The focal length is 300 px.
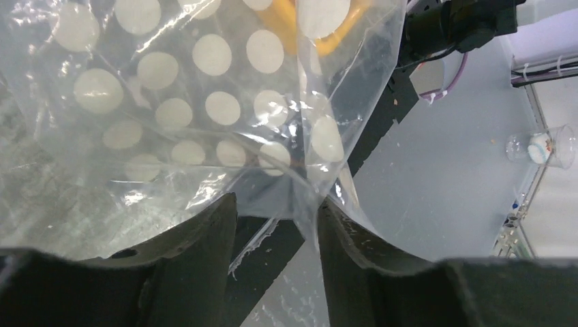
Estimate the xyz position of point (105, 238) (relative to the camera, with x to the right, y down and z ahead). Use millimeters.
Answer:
(-160, 64, 255)

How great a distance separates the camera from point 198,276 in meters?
0.086

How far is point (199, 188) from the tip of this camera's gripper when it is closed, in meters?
0.162

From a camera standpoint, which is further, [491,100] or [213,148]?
[491,100]

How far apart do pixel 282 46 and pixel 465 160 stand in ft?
1.412

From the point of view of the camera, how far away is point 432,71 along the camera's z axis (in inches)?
19.10

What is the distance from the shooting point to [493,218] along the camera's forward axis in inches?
24.03

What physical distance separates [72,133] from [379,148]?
0.360 meters

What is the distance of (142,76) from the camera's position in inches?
10.23

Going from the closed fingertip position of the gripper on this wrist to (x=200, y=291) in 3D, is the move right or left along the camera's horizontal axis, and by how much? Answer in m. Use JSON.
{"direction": "left", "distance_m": 0.021}

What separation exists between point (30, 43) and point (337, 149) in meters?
0.305

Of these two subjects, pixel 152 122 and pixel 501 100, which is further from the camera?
pixel 501 100

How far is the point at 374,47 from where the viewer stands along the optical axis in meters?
0.402

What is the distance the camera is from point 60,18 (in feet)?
0.762

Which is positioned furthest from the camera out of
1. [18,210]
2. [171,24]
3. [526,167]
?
[526,167]

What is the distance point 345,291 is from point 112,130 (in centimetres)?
24.9

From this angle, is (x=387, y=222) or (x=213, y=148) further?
(x=387, y=222)

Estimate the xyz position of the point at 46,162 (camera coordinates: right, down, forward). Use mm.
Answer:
(-194, -2, 233)

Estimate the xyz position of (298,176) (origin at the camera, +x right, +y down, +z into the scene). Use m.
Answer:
(0.012, 0.012, 0.343)

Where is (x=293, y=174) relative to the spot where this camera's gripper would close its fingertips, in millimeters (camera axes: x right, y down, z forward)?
(12, -7, 188)

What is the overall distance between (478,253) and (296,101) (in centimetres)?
51.4

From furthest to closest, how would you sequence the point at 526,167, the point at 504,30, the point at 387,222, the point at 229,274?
the point at 526,167 > the point at 387,222 > the point at 504,30 > the point at 229,274

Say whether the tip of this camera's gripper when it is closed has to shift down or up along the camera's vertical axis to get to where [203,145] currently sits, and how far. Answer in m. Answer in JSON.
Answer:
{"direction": "up", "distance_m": 0.037}

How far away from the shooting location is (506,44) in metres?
0.623

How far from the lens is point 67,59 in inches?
9.22

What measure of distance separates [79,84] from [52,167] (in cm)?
7.1

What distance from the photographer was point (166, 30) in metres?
0.271
